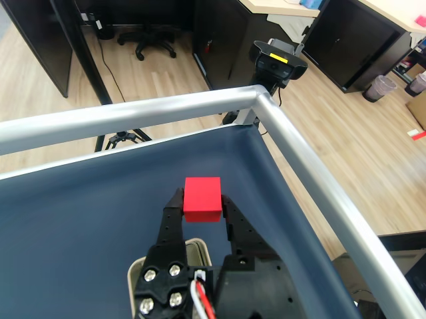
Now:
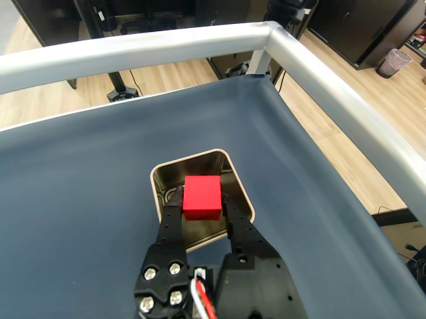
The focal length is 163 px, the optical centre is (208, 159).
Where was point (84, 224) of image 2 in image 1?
[64, 295]
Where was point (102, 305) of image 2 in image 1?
out of view
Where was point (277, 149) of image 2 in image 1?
[259, 207]
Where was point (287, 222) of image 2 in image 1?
hidden
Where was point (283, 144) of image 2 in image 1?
[265, 201]
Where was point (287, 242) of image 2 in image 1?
hidden
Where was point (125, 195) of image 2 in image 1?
[107, 262]
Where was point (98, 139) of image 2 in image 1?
[84, 197]
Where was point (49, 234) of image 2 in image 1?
[31, 305]
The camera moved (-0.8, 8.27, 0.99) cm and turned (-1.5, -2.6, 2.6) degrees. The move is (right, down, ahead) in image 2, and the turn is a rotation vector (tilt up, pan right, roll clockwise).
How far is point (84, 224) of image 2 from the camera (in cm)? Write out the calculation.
Same point in image 1: (64, 295)
Lens distortion: small
Without the rotation = (64, 295) rotated by (1.5, 2.6, -2.6) degrees = (85, 289)
Shift in y = 289 - 224 = 65 px
Pixels from centre = 289 - 159 = 130 px
Depth = (focal length * move down - pixels from centre * move ahead) / shift = (163 * 8.27 - 130 * 0.99) / 65 = (1348.01 - 128.7) / 65 = 1219.31 / 65 = 18.8 cm
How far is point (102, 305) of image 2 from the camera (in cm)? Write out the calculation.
Same point in image 1: out of view, so can't triangulate
Depth ≈ 15.8 cm
